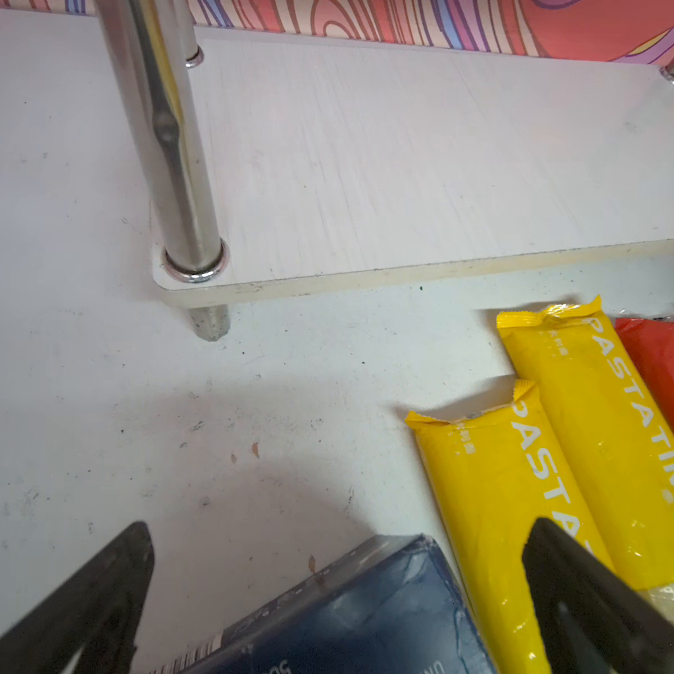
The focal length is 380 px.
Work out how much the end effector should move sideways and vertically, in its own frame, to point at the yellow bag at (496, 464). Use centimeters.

8.9 to the right and 6.6 down

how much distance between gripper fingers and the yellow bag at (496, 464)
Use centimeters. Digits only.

14.3

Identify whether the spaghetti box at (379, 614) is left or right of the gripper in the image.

right

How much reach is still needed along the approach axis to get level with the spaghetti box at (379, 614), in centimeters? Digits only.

1.1

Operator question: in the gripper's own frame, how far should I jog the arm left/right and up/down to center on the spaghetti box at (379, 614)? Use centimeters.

1.5 to the right and 4.7 down

